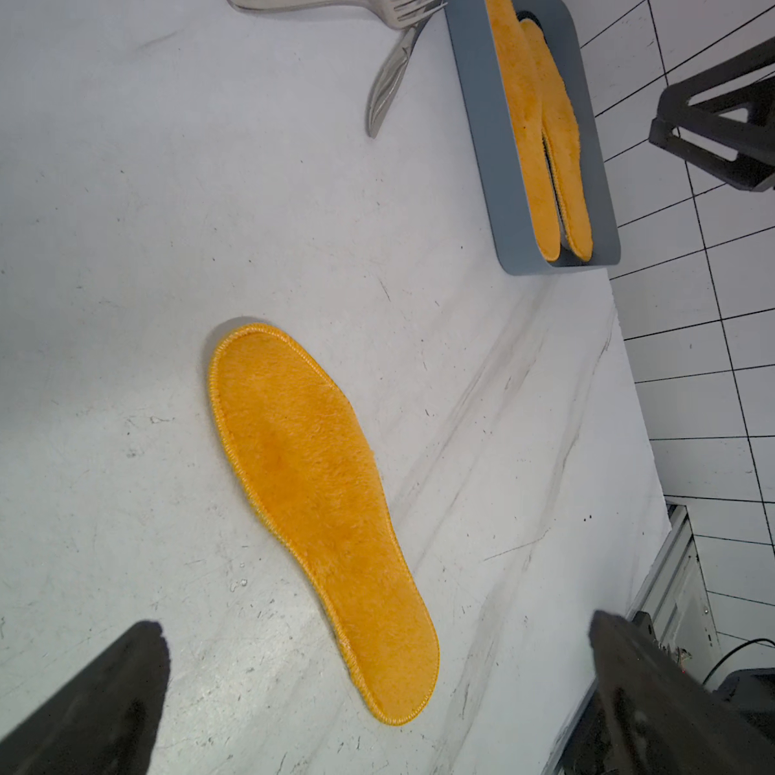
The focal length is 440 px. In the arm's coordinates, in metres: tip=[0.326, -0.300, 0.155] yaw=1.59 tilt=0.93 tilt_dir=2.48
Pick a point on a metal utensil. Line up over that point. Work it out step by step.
Metal utensil: pixel (395, 64)
Going straight down, the gripper lands at: (173, 557)
Error right in the image: about 0.129 m
Error up in the image: about 0.324 m
Image right, in the arm's axes = (cos(yaw), sin(yaw)) = (cos(1.59), sin(1.59)) = (-0.019, 1.000)
Image up, in the arm's axes = (-sin(yaw), cos(yaw)) = (-1.000, -0.019)
Move = error right * image right + error up * image up = 0.129 * (-0.019, 1.000) + 0.324 * (-1.000, -0.019) = (-0.326, 0.123) m
Target = tip + move = (0.326, -0.300) + (-0.326, 0.123) = (0.000, -0.177) m
Distance to move = sqrt((-0.326)^2 + 0.123^2) = 0.348 m
Lined up already (within 0.02 m)? 0.348 >= 0.02, so no
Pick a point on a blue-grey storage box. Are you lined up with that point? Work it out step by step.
Blue-grey storage box: pixel (520, 255)
Going straight down, the gripper lands at: (173, 557)
Error right in the image: about 0.263 m
Error up in the image: about 0.214 m
Image right, in the arm's axes = (cos(yaw), sin(yaw)) = (cos(1.59), sin(1.59)) = (-0.019, 1.000)
Image up, in the arm's axes = (-sin(yaw), cos(yaw)) = (-1.000, -0.019)
Move = error right * image right + error up * image up = 0.263 * (-0.019, 1.000) + 0.214 * (-1.000, -0.019) = (-0.219, 0.259) m
Target = tip + move = (0.326, -0.300) + (-0.219, 0.259) = (0.107, -0.041) m
Distance to move = sqrt((-0.219)^2 + 0.259^2) = 0.339 m
Lined up (within 0.02 m)? 0.339 >= 0.02, so no
